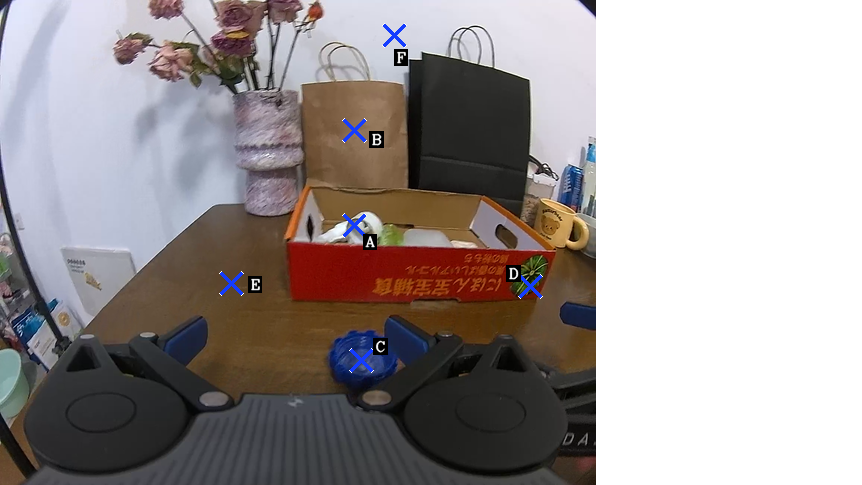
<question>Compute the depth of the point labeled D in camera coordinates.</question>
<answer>~249 mm</answer>
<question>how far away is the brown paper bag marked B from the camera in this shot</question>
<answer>~488 mm</answer>
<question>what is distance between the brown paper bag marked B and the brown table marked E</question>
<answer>~362 mm</answer>
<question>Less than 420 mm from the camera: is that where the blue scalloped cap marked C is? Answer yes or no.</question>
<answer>yes</answer>
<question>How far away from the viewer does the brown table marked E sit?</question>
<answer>~331 mm</answer>
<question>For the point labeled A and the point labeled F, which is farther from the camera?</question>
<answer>the point labeled F</answer>
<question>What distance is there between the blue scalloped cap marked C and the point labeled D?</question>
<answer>~245 mm</answer>
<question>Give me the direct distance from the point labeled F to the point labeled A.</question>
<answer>~442 mm</answer>
